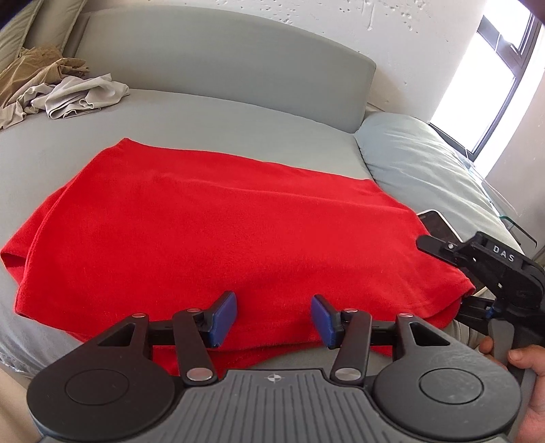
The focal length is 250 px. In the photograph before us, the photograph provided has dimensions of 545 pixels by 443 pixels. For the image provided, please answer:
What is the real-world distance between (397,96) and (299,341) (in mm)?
899

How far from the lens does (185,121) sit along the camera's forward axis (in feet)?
1.253

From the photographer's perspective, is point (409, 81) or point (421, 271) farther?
point (409, 81)

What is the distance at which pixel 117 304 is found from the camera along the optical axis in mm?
131

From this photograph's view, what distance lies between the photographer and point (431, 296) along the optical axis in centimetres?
21.4

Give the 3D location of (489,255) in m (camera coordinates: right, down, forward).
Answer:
(0.176, 0.014, 0.152)

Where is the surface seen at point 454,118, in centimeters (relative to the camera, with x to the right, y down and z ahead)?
(82.6, -55.7, 85.5)

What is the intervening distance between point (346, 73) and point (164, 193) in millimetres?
612

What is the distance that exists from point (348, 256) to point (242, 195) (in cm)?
11.3

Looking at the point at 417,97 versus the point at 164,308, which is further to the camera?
the point at 417,97

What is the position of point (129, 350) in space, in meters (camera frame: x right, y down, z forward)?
(-0.046, 0.035, 0.064)

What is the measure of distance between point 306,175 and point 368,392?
1.064 ft

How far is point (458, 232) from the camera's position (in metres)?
0.329

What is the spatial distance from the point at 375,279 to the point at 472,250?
0.307 ft

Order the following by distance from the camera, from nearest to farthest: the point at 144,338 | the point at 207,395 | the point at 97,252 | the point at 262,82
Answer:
1. the point at 207,395
2. the point at 144,338
3. the point at 97,252
4. the point at 262,82

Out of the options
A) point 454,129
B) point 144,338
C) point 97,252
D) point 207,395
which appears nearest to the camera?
point 207,395

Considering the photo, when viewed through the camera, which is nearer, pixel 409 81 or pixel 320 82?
pixel 320 82

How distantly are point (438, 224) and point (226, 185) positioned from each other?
0.322m

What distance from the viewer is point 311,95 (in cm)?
57.2

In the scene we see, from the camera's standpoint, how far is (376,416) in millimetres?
43

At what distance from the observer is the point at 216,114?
0.438m

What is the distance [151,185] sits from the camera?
20.5cm

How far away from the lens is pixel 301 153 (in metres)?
0.413
